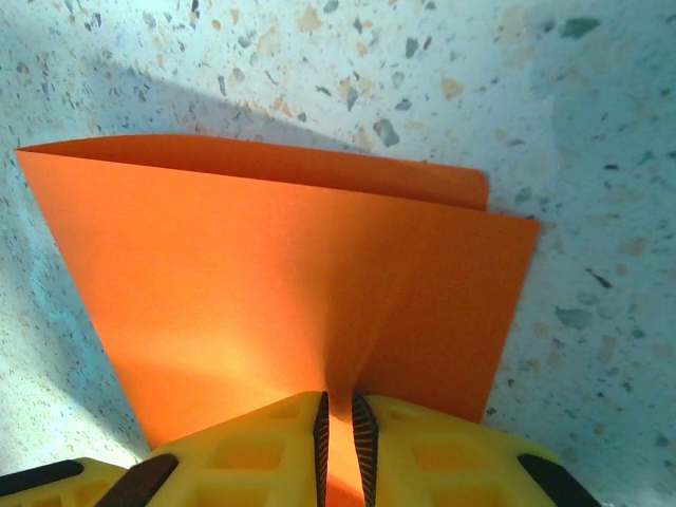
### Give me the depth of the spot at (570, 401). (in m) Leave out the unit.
0.067

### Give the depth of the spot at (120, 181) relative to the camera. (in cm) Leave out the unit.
9.0

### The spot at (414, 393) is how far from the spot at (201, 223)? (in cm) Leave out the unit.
5.5

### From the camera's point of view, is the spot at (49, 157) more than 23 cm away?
No

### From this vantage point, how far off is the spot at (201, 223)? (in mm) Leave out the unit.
86

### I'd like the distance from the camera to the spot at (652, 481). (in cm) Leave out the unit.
6.4

